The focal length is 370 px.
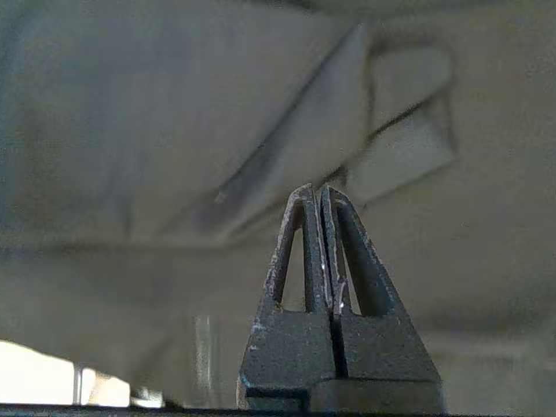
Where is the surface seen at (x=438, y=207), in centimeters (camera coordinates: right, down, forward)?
(9.4, -0.1, 21.5)

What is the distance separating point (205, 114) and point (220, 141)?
1.8cm

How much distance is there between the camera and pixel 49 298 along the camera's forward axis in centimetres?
24.0

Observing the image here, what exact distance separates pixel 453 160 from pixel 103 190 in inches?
8.13

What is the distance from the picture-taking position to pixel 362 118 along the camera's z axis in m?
0.21

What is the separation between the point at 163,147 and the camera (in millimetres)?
219

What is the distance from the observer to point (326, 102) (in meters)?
0.21

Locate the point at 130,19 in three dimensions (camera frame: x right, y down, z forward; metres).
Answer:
(-0.085, -0.109, 0.216)

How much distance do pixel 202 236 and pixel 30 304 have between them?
0.13 metres

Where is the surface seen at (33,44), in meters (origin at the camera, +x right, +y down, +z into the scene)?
(-0.141, -0.095, 0.217)

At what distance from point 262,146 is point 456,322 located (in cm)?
15.7

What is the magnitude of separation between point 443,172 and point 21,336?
0.945 feet

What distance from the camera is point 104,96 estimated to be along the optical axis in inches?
8.54

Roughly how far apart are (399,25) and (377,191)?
0.311ft

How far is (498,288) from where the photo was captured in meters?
0.21

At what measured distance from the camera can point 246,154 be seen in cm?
21.8

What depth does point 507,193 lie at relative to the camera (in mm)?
208

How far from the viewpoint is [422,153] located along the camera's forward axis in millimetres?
212
